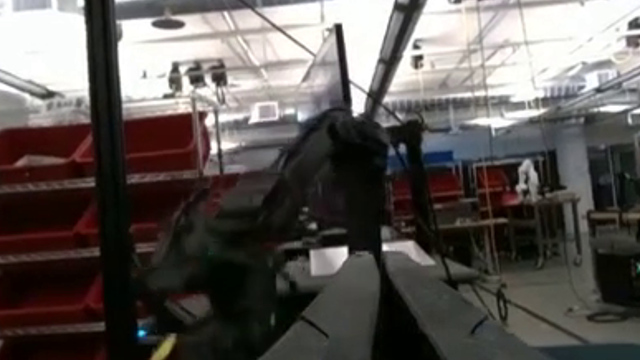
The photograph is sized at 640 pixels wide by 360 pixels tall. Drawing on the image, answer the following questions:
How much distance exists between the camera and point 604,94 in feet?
18.054

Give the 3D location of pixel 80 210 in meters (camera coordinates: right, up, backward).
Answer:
(-1.301, -0.166, -2.887)

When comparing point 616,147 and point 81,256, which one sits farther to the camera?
point 616,147

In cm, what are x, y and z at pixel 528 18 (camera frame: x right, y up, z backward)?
(202.3, 156.6, -516.4)

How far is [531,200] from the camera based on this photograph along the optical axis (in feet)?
18.095

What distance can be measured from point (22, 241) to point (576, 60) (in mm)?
5230

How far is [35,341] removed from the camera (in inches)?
110.52

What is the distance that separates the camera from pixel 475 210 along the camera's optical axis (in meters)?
5.700

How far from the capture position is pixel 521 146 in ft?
18.815

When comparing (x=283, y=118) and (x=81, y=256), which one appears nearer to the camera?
(x=81, y=256)

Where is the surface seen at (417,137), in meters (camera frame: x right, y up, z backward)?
(0.312, 0.135, -1.711)

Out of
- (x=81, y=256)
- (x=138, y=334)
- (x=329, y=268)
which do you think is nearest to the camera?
(x=138, y=334)

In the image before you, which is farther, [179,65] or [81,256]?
[179,65]

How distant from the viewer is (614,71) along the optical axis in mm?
5464

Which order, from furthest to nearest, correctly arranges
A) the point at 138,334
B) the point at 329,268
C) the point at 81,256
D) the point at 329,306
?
the point at 81,256
the point at 329,268
the point at 138,334
the point at 329,306

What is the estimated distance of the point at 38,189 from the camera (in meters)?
2.810

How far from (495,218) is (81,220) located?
421.9cm

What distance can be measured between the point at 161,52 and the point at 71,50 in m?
1.018

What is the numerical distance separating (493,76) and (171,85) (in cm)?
331.3

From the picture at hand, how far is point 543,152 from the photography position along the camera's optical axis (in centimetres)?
568.2

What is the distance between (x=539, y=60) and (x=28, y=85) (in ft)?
15.732

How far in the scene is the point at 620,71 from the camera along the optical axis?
5.430m

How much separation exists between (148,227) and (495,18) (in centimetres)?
395.9
